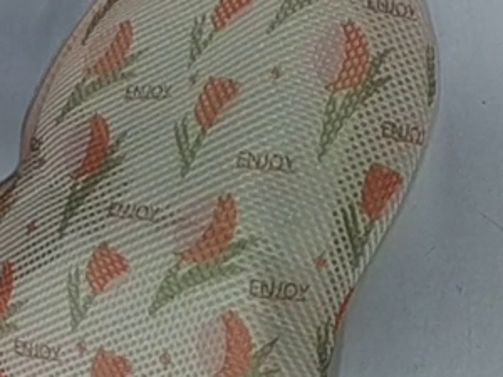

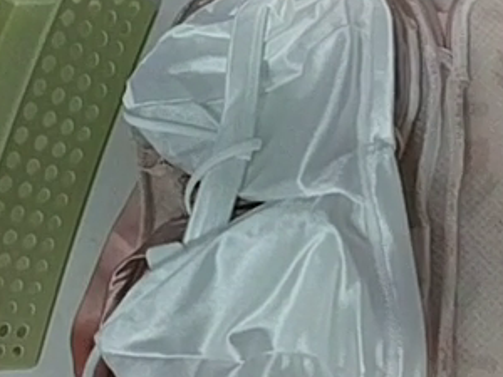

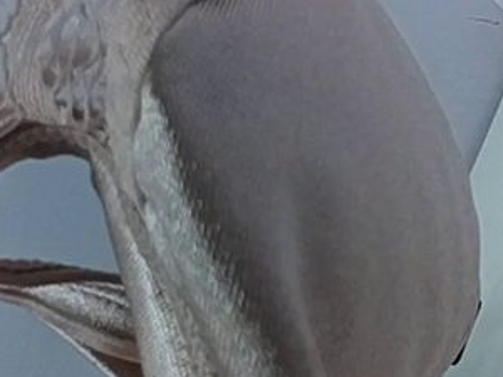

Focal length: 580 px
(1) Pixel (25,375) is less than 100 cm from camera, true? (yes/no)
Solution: yes
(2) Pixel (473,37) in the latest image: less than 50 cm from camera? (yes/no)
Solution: no
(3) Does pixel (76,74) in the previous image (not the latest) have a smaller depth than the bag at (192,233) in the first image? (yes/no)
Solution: no
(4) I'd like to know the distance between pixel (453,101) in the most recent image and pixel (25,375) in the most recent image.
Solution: roughly 61.1 cm
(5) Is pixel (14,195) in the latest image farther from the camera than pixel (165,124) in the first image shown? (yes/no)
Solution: yes
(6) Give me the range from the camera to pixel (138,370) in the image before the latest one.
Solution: roughly 24.9 cm
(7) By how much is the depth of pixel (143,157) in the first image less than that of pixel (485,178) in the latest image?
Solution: 44.2 cm
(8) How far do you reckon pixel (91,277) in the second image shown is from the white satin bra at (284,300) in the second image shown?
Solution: roughly 15.1 cm
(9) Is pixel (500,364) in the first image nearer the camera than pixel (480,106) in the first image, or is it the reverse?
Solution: pixel (500,364) in the first image
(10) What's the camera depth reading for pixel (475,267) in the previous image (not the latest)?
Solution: roughly 23.9 cm
